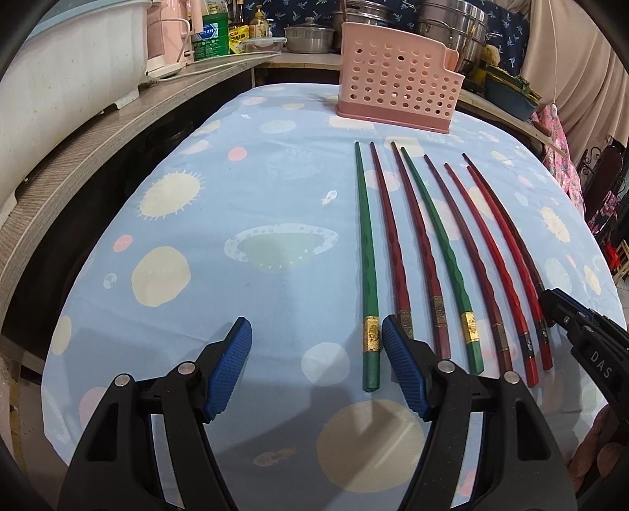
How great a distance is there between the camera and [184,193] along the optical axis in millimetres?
189

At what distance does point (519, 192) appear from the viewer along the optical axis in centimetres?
23.0

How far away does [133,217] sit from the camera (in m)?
0.17

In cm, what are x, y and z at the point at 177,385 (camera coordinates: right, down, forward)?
(-4.6, 4.3, 6.2)

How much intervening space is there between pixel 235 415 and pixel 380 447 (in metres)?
0.07

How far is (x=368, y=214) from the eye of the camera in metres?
0.18

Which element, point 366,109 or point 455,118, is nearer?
point 366,109

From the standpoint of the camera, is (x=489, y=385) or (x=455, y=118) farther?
(x=455, y=118)

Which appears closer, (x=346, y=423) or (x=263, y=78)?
(x=346, y=423)

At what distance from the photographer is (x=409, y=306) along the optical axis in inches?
5.22

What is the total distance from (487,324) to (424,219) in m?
0.10

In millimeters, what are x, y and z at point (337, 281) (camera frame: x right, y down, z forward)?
(13, 16, 144)

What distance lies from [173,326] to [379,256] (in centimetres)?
13.6

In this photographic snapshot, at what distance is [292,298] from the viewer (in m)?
0.14

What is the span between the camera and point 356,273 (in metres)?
0.15

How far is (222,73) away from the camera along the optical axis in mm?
298

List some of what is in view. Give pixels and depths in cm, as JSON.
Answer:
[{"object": "pink perforated holder", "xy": [397, 94], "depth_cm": 27.2}, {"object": "blue planet-print tablecloth", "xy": [244, 204], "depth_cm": 18.1}, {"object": "dark red chopstick", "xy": [397, 252], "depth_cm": 15.7}]

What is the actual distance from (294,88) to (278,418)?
1.705 ft
